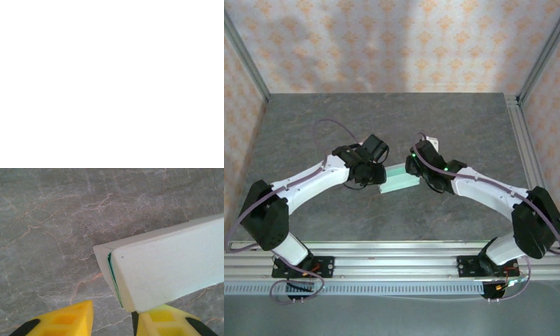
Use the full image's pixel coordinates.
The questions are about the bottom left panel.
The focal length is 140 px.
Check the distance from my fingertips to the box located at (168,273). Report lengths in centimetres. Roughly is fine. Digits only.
4
